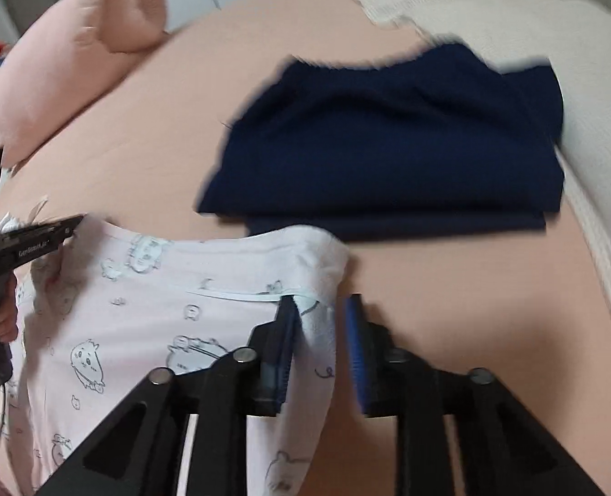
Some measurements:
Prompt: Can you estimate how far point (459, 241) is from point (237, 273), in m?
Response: 0.127

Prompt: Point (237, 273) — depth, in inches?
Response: 6.3

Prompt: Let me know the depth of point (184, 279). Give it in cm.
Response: 17.2

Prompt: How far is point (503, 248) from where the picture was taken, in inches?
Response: 5.1

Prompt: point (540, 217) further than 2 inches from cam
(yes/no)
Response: yes

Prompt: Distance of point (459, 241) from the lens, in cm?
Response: 13.9

